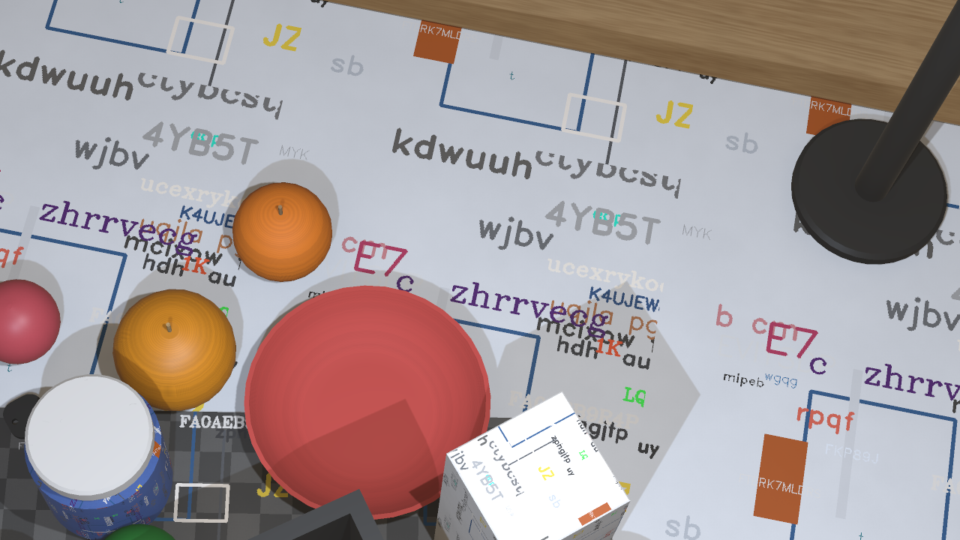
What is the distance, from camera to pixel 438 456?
1.204 meters

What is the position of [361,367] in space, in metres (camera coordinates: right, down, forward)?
(-0.076, 0.063, 1.230)

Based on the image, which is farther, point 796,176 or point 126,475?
point 796,176

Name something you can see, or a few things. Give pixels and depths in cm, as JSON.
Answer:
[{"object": "bowl", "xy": [365, 398], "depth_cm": 122.3}, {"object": "ball", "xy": [26, 321], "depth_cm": 118.2}]

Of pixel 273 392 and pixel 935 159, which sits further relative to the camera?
pixel 935 159

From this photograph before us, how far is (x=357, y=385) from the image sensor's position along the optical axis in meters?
1.226

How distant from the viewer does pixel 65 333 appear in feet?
4.045

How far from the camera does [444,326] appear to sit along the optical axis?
1.221 m

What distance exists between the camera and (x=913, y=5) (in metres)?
2.141

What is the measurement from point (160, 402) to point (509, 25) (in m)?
1.017

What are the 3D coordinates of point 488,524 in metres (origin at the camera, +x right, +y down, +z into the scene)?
(0.005, 0.133, 1.003)

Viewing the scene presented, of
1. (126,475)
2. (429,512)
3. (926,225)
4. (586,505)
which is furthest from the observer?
(926,225)

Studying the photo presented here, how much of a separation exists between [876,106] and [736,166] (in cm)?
83.2

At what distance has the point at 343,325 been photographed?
1.231m

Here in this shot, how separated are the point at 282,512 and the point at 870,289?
416 millimetres

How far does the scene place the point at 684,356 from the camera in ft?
4.106

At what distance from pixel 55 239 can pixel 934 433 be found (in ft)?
1.925

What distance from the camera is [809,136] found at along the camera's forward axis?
131.8 centimetres
